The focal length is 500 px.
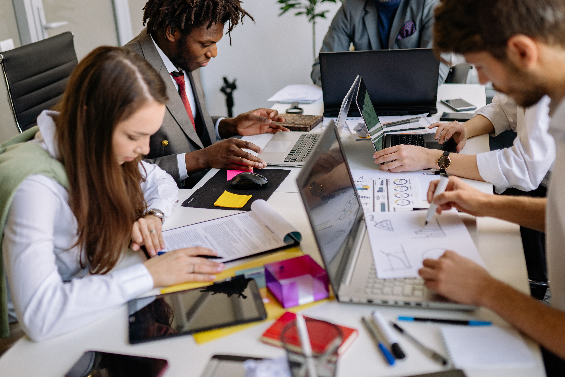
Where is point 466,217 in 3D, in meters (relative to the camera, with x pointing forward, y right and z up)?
(1.24, 0.45, -0.07)

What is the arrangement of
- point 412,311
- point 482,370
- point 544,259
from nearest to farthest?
point 482,370 < point 412,311 < point 544,259

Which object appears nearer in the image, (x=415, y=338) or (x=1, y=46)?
(x=415, y=338)

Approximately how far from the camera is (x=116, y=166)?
1.11 m

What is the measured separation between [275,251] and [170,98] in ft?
3.02

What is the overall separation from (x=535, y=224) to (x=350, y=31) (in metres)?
1.91

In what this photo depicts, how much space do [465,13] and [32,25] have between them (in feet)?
9.21

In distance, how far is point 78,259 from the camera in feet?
3.76

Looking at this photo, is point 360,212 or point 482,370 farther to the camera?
point 360,212

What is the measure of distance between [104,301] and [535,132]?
48.3 inches

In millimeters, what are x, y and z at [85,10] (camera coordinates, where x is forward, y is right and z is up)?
(3342, -1341, 1208)

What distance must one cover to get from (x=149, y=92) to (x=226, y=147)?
59cm

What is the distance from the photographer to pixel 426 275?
95cm

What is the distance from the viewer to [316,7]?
154 inches

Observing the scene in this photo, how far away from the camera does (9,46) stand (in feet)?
9.10

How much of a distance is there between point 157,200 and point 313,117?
3.19 ft

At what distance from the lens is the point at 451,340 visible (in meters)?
0.86

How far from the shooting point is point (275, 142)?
1.94 metres

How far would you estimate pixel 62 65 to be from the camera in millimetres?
2168

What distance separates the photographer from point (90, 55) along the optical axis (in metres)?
1.10

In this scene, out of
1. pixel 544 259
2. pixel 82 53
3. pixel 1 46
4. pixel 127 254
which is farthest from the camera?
pixel 82 53

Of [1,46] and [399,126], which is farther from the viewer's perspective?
[1,46]

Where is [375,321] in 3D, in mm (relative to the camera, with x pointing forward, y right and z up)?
(913, 167, -239)
